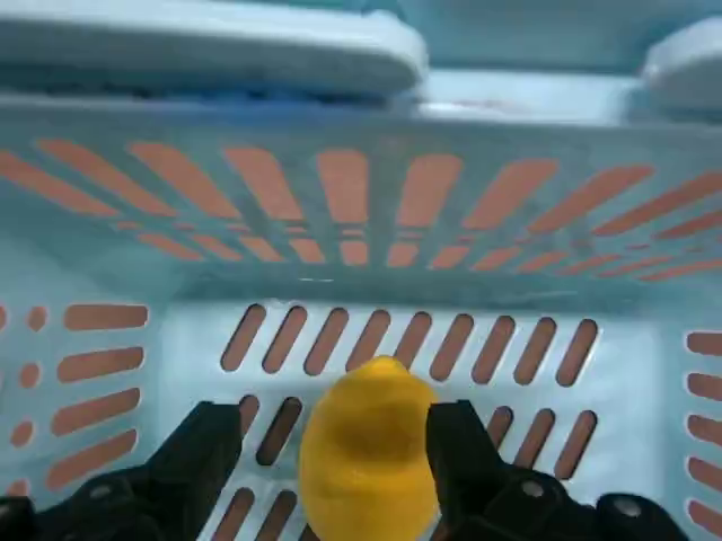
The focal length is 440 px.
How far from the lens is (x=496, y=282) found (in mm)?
223

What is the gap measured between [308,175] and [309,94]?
0.097ft

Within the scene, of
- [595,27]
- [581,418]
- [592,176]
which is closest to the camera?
[595,27]

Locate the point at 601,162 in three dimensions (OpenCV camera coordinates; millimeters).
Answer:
(46, -22, 85)

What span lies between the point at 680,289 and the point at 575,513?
16.6cm

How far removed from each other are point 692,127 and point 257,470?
22.5 centimetres

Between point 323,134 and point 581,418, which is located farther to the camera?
point 581,418

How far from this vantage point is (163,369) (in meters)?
0.221

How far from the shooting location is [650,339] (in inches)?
8.79

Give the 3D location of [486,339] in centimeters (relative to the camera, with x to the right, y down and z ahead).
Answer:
(6.4, 3.4, 22.8)

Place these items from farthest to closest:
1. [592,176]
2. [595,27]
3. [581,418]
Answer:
1. [581,418]
2. [592,176]
3. [595,27]

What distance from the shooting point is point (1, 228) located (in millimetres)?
121

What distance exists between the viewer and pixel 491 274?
212 mm

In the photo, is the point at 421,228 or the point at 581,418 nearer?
the point at 421,228

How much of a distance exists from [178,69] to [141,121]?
1.7 cm

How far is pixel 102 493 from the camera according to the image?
3.50 inches

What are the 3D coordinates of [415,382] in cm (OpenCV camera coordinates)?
(2.2, 4.6, 18.7)

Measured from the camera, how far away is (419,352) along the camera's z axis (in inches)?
8.98

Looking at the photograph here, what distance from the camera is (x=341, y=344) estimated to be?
22.9 centimetres

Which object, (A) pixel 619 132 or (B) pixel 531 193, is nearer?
(A) pixel 619 132

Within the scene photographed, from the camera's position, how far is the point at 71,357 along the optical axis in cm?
16.2

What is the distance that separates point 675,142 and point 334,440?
0.493ft
